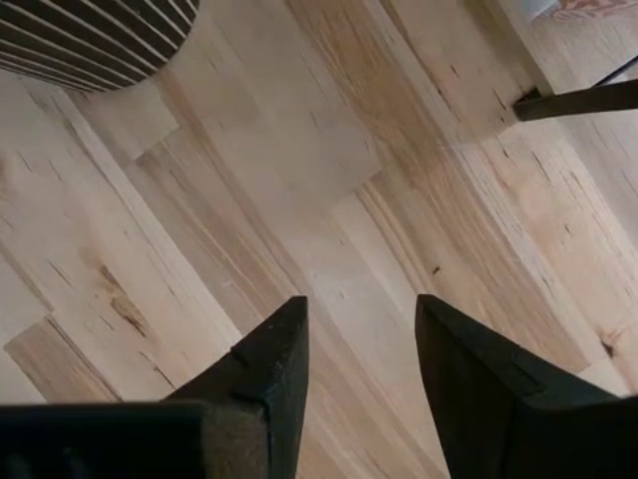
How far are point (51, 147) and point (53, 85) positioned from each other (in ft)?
0.116

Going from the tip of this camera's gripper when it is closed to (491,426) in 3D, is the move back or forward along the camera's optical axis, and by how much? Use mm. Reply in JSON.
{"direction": "back", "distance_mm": 42}

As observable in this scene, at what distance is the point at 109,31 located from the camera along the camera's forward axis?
18.2 cm

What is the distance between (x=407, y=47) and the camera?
24.0 centimetres

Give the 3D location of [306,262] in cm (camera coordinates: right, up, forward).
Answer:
(-0.7, -1.4, 25.9)

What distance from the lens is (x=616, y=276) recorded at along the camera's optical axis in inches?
9.91

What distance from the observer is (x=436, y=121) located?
245mm

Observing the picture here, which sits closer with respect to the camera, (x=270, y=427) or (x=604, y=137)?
(x=270, y=427)

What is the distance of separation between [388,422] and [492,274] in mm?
112

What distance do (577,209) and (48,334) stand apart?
0.331 meters

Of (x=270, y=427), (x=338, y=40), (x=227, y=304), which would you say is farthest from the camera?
(x=227, y=304)

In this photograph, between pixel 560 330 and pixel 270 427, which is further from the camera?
pixel 560 330

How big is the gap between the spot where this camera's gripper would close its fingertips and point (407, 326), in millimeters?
162

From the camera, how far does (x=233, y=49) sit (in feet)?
0.803

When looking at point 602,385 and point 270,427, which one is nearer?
point 270,427

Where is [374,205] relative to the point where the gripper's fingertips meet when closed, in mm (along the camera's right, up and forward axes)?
(20, 39, 144)

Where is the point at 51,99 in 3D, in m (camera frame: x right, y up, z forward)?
(-0.157, 0.082, 0.253)

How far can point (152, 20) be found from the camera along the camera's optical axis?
200 millimetres

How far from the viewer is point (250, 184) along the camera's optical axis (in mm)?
254

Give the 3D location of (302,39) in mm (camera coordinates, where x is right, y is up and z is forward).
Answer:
(-9, 112, 242)

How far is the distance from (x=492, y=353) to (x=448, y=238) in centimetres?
18.7

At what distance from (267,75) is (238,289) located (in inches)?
4.98

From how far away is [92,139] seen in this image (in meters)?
0.255

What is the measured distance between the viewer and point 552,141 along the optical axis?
243 mm

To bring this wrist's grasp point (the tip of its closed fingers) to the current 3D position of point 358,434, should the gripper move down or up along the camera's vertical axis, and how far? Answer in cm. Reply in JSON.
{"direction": "down", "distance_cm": 10.5}

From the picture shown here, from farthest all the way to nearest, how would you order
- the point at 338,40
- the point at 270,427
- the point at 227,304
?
1. the point at 227,304
2. the point at 338,40
3. the point at 270,427

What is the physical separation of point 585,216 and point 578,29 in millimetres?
105
